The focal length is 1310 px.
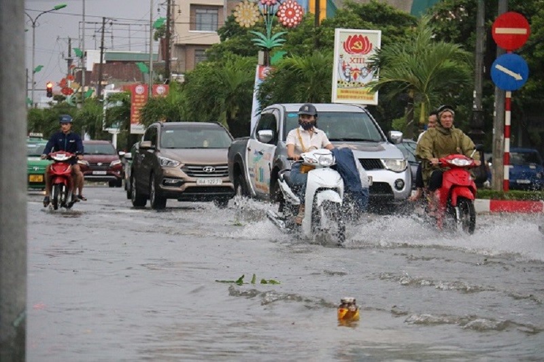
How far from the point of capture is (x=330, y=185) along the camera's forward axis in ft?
48.0

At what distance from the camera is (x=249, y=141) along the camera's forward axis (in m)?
21.4

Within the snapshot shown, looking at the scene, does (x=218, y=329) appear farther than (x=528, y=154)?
No

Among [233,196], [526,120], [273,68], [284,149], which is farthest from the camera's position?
[526,120]

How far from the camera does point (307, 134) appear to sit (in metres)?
16.5

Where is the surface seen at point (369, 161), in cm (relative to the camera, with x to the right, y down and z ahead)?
(136, -27, 1825)

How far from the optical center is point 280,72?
3812cm

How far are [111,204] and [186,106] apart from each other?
24.5m

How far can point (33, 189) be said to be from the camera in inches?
1468

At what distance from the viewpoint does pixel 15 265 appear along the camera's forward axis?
534cm

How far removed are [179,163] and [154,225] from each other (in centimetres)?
592

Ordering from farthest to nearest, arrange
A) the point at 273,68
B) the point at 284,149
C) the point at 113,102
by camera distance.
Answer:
the point at 113,102, the point at 273,68, the point at 284,149

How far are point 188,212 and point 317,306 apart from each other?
14.2 m

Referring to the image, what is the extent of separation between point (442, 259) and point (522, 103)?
33774 millimetres

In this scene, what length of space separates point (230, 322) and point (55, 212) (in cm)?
1406

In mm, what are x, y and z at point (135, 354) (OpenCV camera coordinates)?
(-733, 936, 7062)

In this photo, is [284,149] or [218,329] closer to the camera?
[218,329]

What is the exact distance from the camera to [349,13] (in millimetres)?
61719

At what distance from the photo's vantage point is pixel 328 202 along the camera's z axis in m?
14.6

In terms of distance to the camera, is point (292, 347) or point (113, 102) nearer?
point (292, 347)

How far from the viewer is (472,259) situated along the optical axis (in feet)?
41.5

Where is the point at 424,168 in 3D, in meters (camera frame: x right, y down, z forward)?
(1.90, -0.15, 16.31)

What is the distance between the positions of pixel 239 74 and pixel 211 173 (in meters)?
22.4
